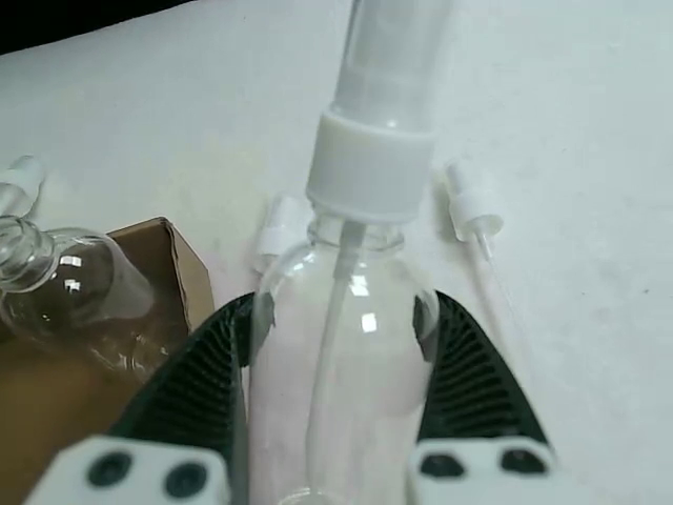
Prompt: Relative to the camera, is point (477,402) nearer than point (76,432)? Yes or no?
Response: Yes

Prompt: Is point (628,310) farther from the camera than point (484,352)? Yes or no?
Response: Yes

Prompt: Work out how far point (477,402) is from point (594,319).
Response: 157 mm

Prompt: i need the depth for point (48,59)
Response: 379 mm

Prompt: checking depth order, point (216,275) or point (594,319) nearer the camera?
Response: Point (594,319)

